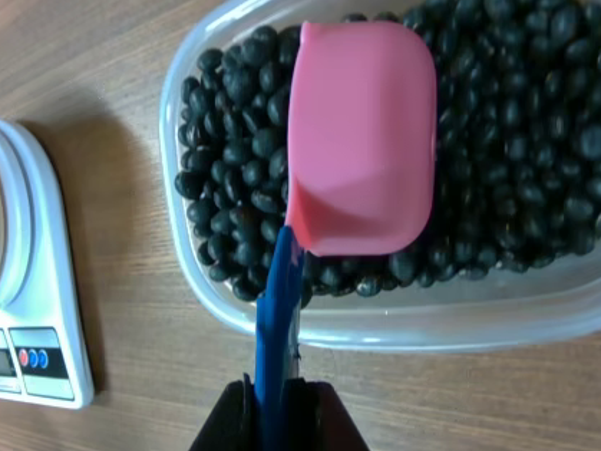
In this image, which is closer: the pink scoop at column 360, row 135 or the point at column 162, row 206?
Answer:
pink scoop at column 360, row 135
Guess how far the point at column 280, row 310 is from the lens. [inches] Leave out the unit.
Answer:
3.4
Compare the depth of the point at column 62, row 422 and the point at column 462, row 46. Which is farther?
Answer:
point at column 62, row 422
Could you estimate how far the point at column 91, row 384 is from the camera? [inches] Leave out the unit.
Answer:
12.5
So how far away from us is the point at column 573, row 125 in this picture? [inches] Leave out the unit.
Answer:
5.8
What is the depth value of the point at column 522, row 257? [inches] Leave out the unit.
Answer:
6.0
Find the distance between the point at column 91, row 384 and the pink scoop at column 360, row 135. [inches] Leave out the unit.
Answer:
11.4
